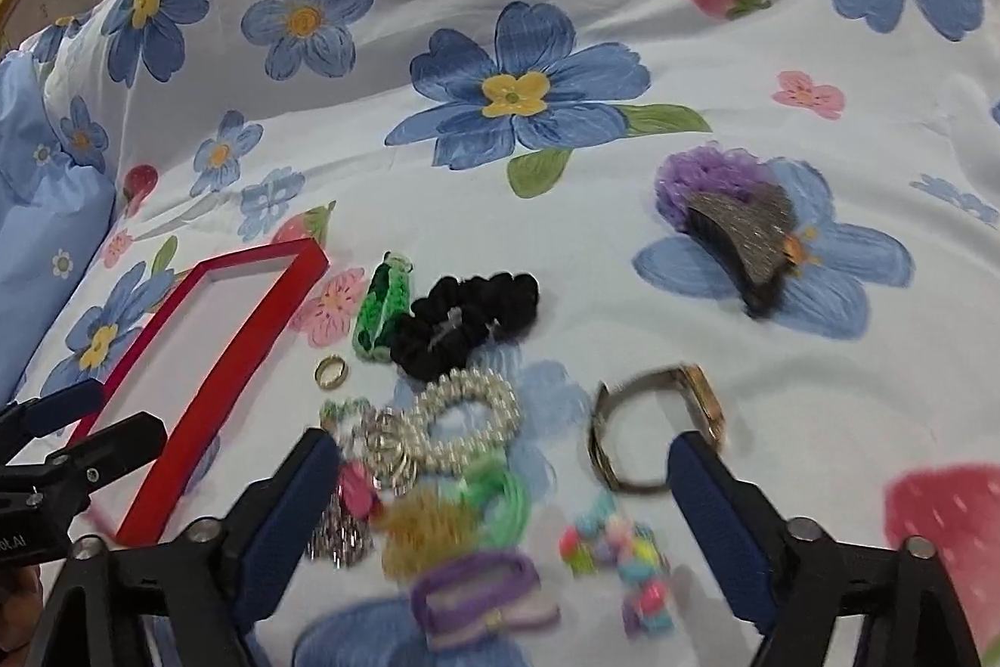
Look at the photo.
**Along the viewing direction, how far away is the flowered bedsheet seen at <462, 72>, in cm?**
49.9 cm

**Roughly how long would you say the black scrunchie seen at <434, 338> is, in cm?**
9.1 cm

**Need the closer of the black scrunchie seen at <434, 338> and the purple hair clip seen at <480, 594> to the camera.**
the purple hair clip

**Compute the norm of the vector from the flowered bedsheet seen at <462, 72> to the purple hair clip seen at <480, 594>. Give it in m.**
0.520 m

